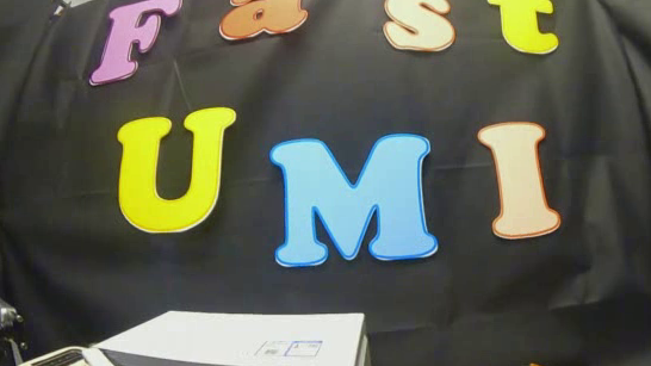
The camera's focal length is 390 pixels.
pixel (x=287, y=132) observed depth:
33.6 inches
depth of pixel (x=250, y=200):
32.7 inches
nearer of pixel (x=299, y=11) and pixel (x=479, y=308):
Pixel (x=479, y=308)
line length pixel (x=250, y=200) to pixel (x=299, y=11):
22.5 inches
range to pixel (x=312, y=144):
33.2 inches
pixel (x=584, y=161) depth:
29.9 inches
